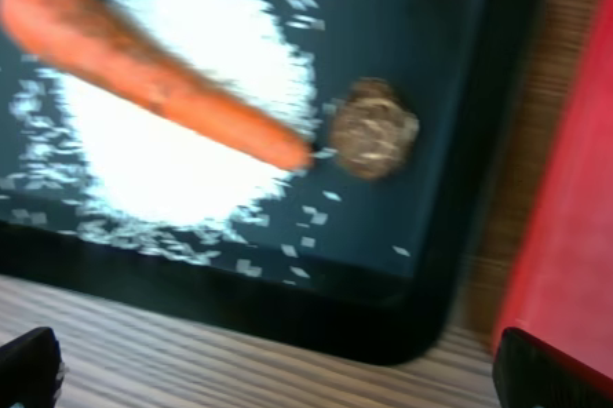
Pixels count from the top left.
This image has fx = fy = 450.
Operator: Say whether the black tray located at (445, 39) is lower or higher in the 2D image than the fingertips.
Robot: Higher.
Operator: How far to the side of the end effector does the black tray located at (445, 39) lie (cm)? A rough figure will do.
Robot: Right by 7 centimeters.
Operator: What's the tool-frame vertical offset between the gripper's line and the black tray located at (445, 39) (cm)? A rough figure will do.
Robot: Up by 5 centimeters.
